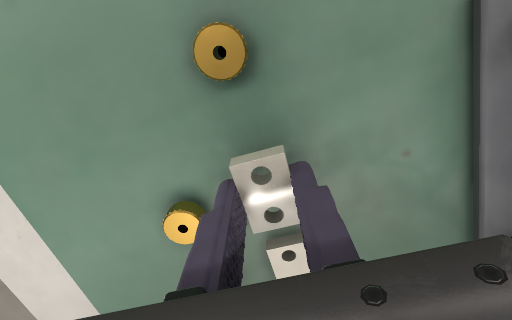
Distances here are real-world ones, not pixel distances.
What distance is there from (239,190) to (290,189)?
0.026 meters

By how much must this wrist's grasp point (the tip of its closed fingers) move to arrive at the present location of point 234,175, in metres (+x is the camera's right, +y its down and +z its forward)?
(-0.017, -0.007, -0.014)

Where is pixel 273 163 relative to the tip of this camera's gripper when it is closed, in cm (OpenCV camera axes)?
(0.2, -1.3, -1.7)

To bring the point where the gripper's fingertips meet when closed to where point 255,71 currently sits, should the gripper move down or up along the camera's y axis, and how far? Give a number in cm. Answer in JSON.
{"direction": "up", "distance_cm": 6.4}

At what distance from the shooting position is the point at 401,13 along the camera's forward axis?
0.475ft

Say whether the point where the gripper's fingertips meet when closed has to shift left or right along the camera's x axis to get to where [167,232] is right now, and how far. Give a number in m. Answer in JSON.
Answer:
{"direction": "left", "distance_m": 0.064}

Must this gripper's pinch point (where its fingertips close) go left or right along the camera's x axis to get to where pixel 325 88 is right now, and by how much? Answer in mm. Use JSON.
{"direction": "right", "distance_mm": 34}

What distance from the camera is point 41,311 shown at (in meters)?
0.240

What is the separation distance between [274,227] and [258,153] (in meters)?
0.041

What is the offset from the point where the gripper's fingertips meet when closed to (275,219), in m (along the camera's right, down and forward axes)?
(0.004, 0.018, 0.000)

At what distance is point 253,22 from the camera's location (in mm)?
148

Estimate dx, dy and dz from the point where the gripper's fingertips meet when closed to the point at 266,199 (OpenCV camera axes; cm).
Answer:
(-0.1, 0.6, -0.9)

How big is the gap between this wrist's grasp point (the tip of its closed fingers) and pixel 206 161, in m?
0.049

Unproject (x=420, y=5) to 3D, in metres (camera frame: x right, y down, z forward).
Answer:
(0.084, -0.079, 0.143)

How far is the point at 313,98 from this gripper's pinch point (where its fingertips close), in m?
0.058

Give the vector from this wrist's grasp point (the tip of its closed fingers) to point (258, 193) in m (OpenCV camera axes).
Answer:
(-0.005, 0.003, -0.010)

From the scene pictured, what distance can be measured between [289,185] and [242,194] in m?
0.024

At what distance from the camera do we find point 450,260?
55mm

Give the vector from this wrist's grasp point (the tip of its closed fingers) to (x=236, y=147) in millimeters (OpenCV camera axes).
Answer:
(-18, -22, 24)

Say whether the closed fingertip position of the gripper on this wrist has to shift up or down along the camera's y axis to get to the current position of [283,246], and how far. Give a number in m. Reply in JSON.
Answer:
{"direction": "down", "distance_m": 0.045}
